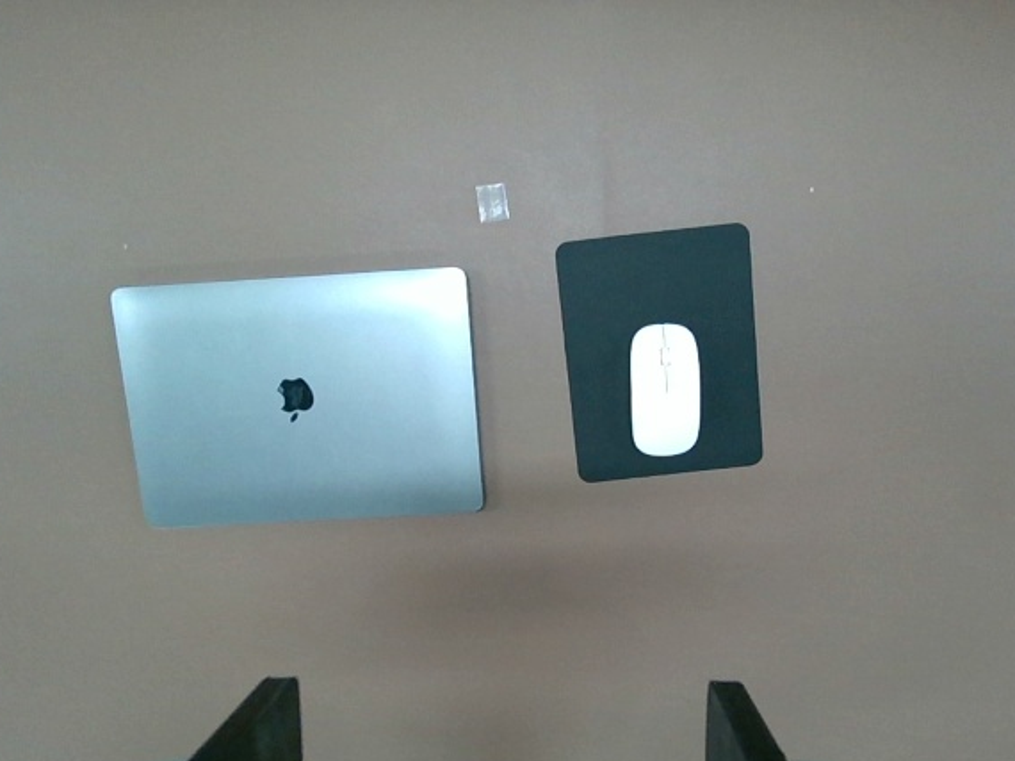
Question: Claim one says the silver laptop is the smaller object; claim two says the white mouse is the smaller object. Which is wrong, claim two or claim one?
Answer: claim one

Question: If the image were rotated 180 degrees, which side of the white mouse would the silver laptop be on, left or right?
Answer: right

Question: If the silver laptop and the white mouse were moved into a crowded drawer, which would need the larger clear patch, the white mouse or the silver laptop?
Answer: the silver laptop

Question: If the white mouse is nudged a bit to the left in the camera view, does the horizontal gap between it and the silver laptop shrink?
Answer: yes

